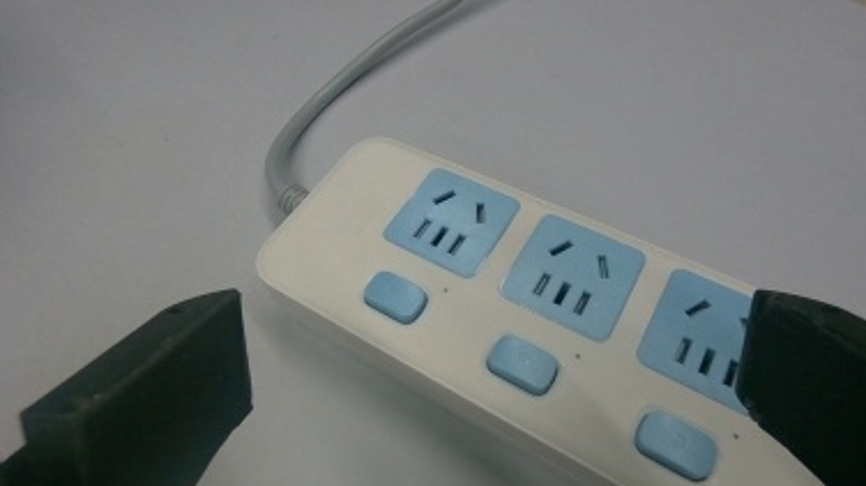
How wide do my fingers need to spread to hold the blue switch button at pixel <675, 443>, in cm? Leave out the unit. 1.2
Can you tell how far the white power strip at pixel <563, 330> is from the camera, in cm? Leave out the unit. 14.0
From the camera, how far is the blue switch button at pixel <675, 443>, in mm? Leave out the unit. 121
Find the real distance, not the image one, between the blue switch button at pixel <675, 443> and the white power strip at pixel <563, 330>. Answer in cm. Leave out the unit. 3.9
